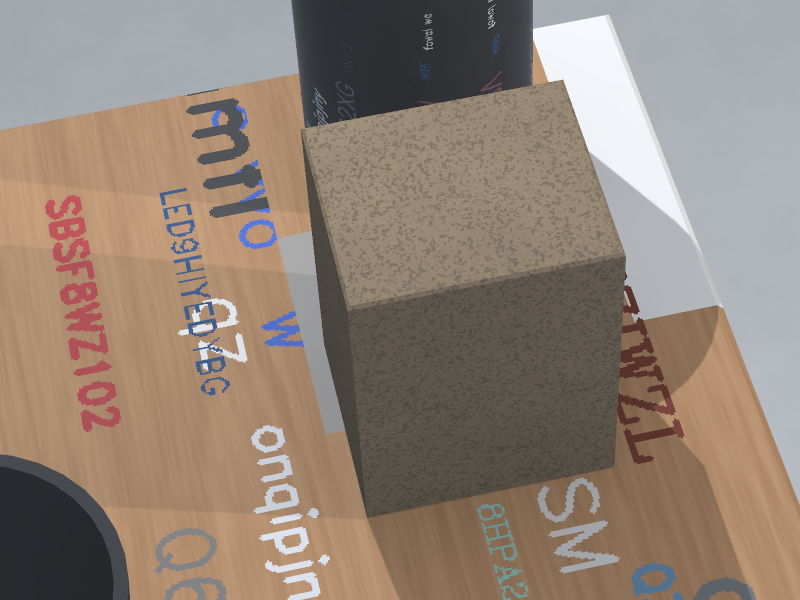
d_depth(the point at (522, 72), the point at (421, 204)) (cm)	9.0
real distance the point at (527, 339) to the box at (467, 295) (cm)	2.6
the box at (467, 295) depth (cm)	55.7
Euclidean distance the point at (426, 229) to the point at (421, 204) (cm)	0.8
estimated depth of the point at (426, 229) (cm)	56.5
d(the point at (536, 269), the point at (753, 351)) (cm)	101.1
